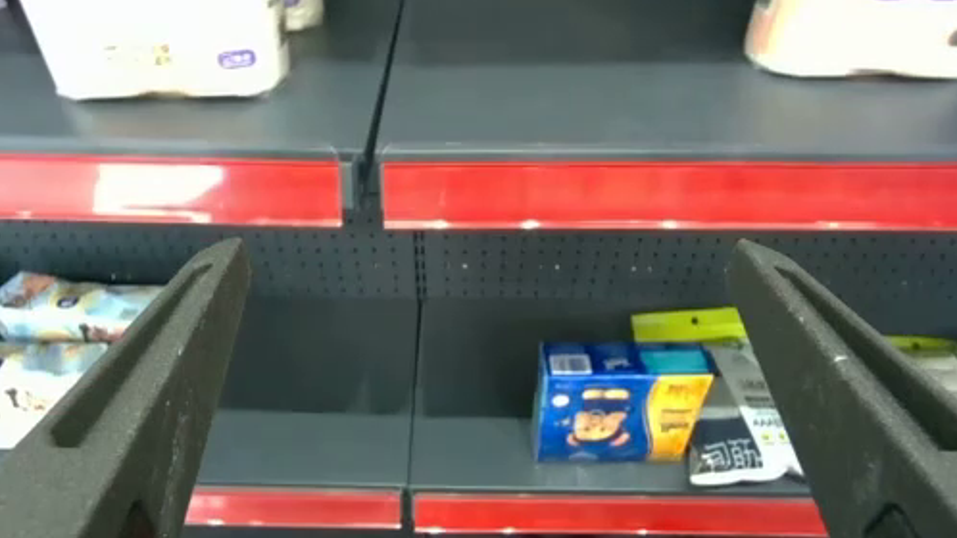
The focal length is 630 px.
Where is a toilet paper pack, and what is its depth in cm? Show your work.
Pixel: (152, 10)
Endpoints: (27, 15), (281, 15)
Span in pixels = 281 - 27 = 254 px
True span ≈ 17.1 cm
Depth = focal length · true span / span in pixels = 630 · 17.1 / 254 = 42.4 cm
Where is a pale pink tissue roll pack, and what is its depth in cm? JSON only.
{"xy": [883, 0], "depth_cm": 41.1}
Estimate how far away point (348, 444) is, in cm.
71.9
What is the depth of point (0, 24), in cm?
56.6
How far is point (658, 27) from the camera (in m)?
0.53
